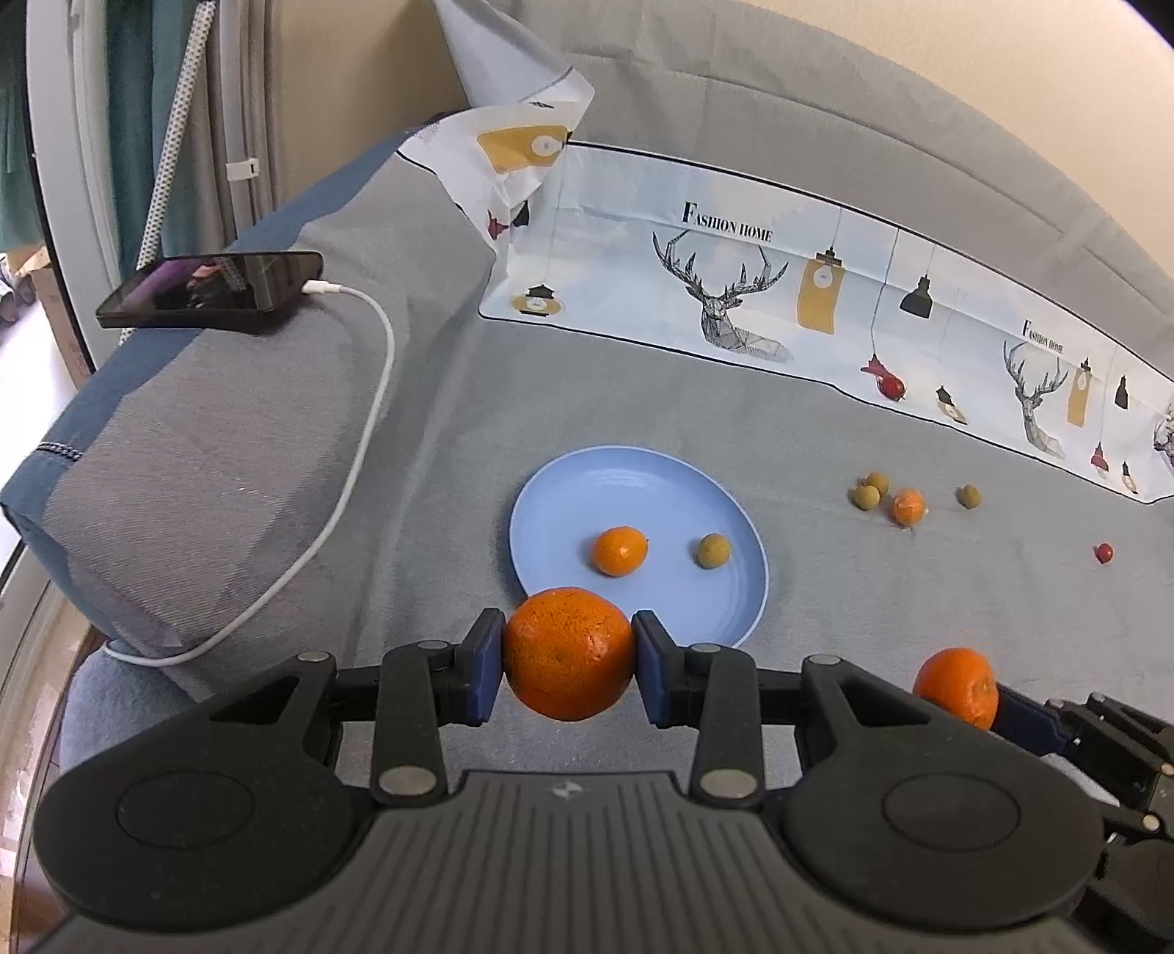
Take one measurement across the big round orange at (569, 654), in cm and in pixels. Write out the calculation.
True size ≈ 3.4 cm
Opposite edges: (569, 588), (569, 721)
Apparent size = 721 − 588 = 133 px
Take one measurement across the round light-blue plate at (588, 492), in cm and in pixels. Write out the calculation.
True size ≈ 19.3 cm
Opposite edges: (517, 499), (768, 580)
Apparent size = √((768 − 517)² + (580 − 499)²) = 264 px
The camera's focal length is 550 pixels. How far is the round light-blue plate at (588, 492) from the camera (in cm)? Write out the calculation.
Distance from the camera = focal length × true size / apparent size = 550 × 19.3 / 264 = 40.2 cm
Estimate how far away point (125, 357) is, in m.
0.219
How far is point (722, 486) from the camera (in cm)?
46.8
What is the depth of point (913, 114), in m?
0.489
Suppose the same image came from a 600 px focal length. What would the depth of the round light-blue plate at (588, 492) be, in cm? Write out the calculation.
Distance from the camera = focal length × true size / apparent size = 600 × 19.3 / 264 = 43.9 cm
